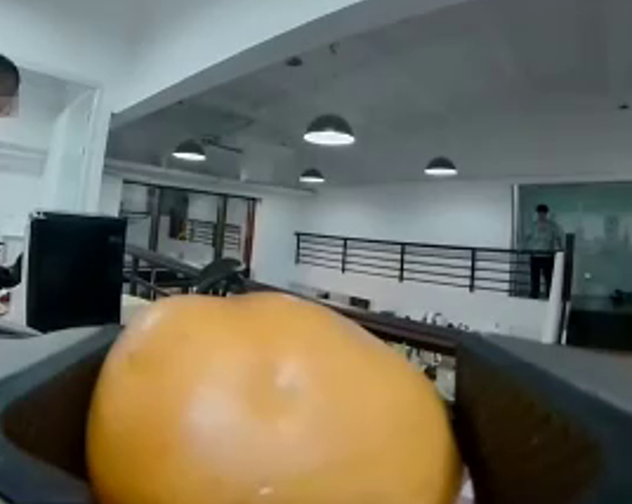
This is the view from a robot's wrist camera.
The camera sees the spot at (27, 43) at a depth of 2.09 metres.
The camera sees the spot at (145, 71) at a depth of 2.44 metres.
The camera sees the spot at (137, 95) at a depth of 2.49 metres.
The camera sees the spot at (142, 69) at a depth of 2.48 metres.
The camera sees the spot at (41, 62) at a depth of 2.21 metres.
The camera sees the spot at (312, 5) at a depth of 1.27 metres.
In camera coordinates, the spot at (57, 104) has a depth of 2.78 metres.
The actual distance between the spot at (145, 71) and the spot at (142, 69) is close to 0.09 metres.
